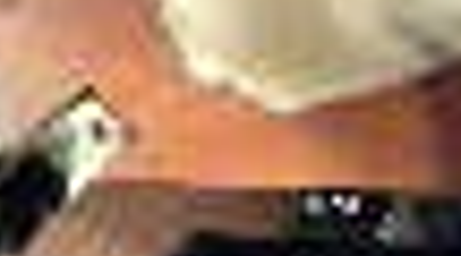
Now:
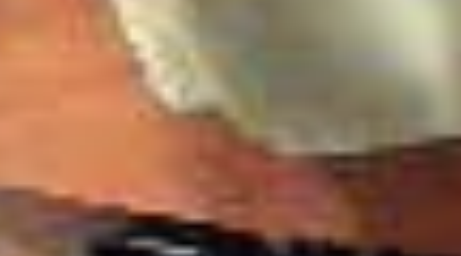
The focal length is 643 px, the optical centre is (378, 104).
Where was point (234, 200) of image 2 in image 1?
[224, 173]
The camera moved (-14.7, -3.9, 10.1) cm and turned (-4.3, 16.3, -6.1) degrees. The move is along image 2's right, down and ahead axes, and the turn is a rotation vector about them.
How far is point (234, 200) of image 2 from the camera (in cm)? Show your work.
Match in image 1: (224, 173)
Lens distortion: small
With the camera's turn undone = (224, 173) rotated by (4.3, -16.3, 6.1) degrees = (7, 100)
Shift in x = 7 - 234 = -227 px
Pixels from centre = 7 - 378 = -371 px
Depth = (focal length × move right - pixels from centre × move ahead) / shift = (643 × (-14.7) - (-371) × 10.1) / (-227) = (-9452.1 - (-3747.1)) / (-227) = -5705 / (-227) = 25.1 cm
